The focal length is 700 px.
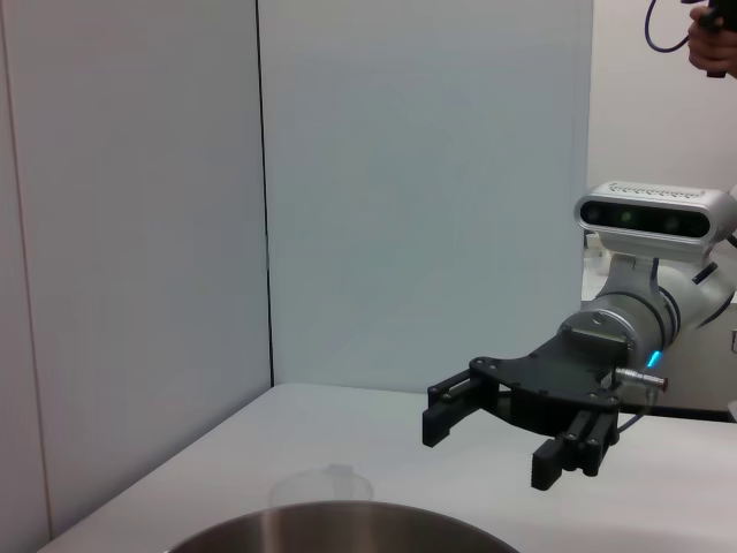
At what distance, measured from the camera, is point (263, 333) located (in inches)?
36.71

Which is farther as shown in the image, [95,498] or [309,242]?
[309,242]

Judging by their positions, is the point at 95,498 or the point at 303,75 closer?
the point at 95,498

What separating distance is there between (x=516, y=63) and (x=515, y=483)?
46.8 cm

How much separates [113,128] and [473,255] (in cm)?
44.1

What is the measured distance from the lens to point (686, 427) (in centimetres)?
77.5

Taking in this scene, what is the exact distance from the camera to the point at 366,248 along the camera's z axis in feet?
2.954

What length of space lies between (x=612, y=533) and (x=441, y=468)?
6.87 inches

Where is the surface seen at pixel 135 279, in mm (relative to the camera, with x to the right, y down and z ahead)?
(-215, 0, 674)

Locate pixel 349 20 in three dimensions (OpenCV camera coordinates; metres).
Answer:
(-0.014, -0.314, 0.856)

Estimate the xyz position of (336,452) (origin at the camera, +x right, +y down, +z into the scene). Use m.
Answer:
(-0.025, 0.180, 0.732)

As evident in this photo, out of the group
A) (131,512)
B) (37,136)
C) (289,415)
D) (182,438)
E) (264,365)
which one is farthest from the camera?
(264,365)

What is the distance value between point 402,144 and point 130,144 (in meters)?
0.339

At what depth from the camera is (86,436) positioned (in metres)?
0.621

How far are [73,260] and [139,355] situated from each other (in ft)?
0.424

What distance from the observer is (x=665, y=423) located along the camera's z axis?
792 mm

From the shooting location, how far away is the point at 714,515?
58.9cm

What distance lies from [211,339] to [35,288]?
271mm

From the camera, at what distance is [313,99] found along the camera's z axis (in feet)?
2.901

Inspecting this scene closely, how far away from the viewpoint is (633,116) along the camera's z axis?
251.8cm

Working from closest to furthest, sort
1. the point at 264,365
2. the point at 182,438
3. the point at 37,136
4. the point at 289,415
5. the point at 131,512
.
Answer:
the point at 37,136
the point at 131,512
the point at 182,438
the point at 289,415
the point at 264,365

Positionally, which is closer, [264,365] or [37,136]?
[37,136]

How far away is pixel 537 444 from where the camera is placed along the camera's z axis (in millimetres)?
743
